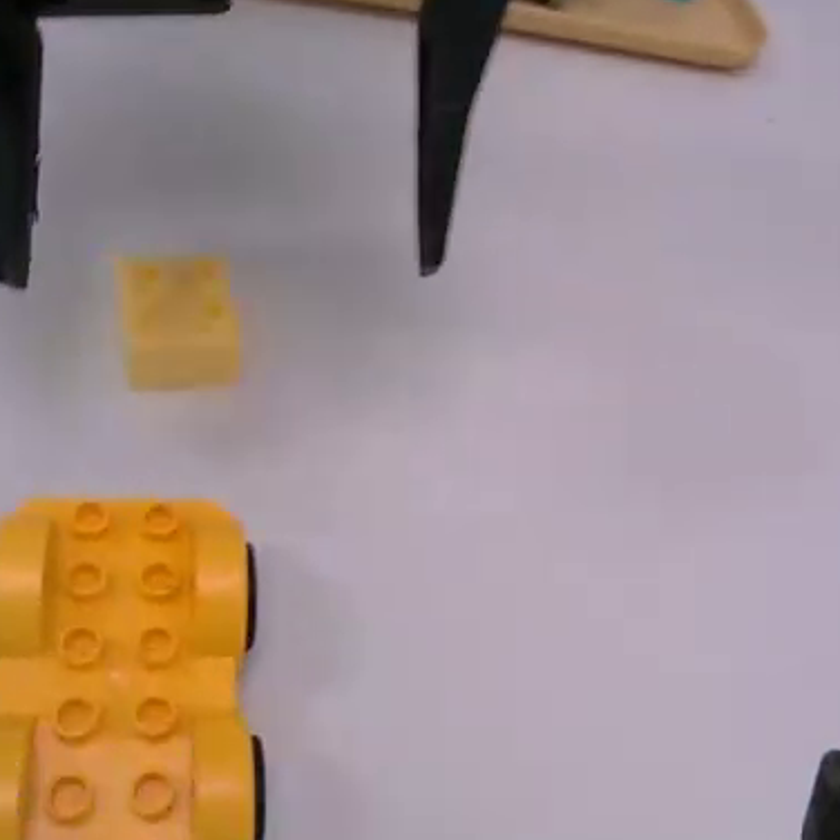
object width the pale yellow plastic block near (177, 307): 3.2 centimeters
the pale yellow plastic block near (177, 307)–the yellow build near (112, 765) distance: 13.7 centimeters
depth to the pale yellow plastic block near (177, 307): 25.9 centimeters
